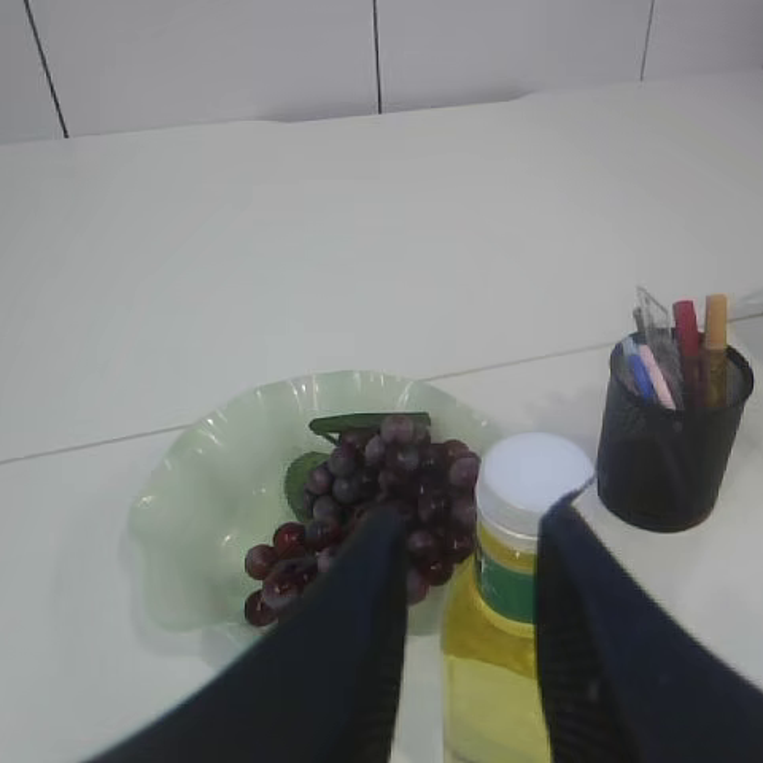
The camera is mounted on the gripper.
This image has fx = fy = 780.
The z-distance from the camera to the gold glue pen is 46 centimeters.
For alignment with the gold glue pen, the direction of travel is right.
